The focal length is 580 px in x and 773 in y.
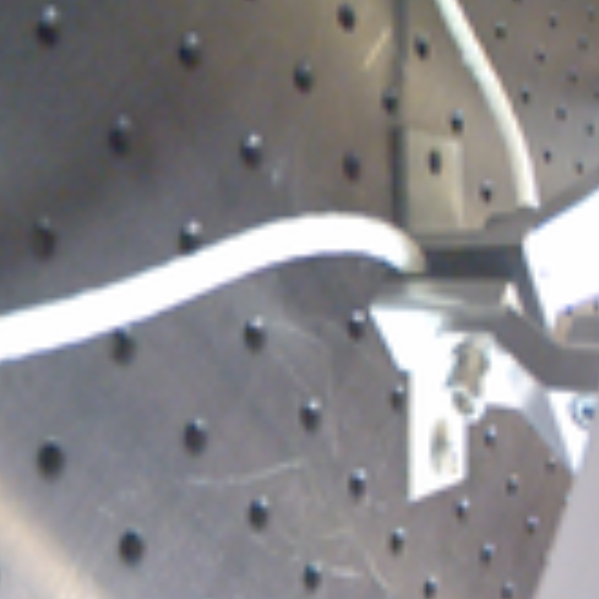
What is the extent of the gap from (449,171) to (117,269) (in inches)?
4.49

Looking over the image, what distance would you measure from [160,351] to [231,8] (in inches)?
2.63

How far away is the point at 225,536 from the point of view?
13.7cm

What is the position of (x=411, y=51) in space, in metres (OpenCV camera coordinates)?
(0.037, -0.061, 0.181)

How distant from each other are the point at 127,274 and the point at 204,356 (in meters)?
0.02

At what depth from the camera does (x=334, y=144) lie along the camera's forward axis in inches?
6.28

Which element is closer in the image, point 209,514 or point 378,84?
point 209,514

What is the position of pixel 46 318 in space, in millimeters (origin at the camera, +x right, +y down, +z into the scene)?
(-48, 3, 103)

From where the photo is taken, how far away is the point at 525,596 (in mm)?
226

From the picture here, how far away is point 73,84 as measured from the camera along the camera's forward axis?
11.5cm

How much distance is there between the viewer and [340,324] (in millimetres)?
160

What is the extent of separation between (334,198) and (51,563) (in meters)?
0.10

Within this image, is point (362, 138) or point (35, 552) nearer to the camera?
point (35, 552)

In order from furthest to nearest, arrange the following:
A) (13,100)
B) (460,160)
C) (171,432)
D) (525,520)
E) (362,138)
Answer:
(525,520), (460,160), (362,138), (171,432), (13,100)

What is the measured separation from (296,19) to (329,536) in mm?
108

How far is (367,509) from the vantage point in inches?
6.55

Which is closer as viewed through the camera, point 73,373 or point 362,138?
point 73,373

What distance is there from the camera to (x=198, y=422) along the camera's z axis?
0.436ft

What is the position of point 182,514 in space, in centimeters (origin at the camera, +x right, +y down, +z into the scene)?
(-2.7, 3.8, 13.0)

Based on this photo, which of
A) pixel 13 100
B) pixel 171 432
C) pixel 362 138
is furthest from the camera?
pixel 362 138

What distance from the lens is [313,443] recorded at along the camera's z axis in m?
0.15

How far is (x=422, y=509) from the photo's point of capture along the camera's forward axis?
0.596 feet

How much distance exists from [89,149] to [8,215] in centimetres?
2.1
